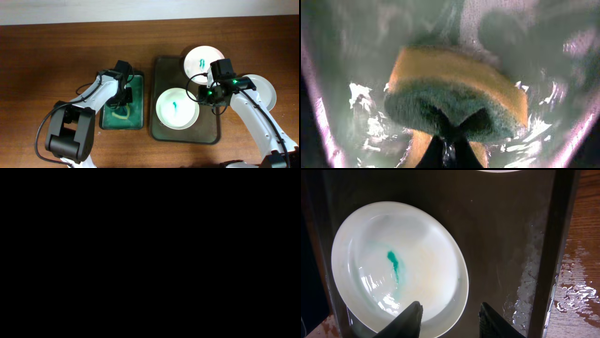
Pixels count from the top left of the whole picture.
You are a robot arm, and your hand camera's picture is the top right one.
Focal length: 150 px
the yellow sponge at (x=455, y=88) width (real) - 1.7 inches
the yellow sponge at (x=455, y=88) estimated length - 3.0 inches
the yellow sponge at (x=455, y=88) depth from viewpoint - 2.8 inches
